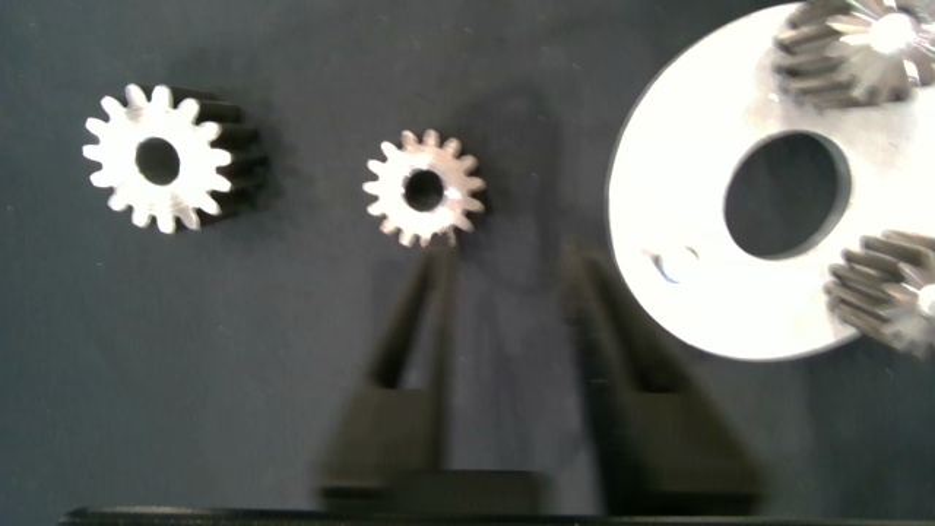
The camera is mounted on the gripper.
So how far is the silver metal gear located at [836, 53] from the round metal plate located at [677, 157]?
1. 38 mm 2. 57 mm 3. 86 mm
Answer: 2.
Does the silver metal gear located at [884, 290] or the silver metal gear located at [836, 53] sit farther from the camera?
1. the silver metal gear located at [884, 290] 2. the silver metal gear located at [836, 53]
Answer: 1.
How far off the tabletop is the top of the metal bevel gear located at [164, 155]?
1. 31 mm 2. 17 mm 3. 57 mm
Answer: 1.
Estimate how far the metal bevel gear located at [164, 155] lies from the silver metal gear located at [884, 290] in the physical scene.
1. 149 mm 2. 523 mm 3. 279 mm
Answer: 3.
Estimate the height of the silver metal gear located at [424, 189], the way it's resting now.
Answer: 24 mm
